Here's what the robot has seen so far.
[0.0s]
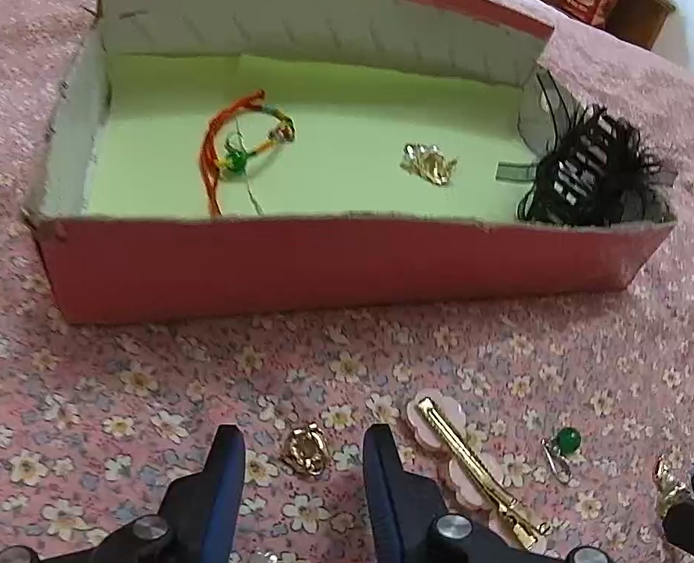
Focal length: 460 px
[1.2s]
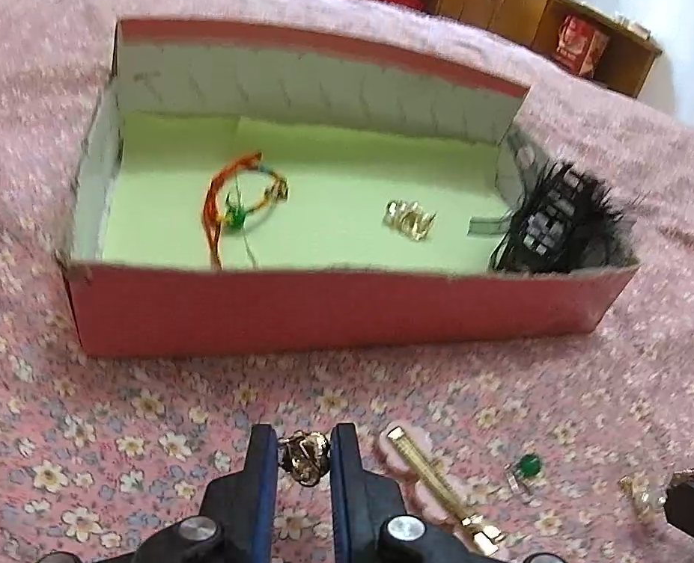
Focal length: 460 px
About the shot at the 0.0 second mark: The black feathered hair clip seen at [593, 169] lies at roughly 20.9 centimetres from the camera.
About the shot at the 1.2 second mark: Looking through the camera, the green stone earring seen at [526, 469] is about 16.4 centimetres away.
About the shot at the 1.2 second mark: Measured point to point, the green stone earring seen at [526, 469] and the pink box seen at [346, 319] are 9.5 centimetres apart.
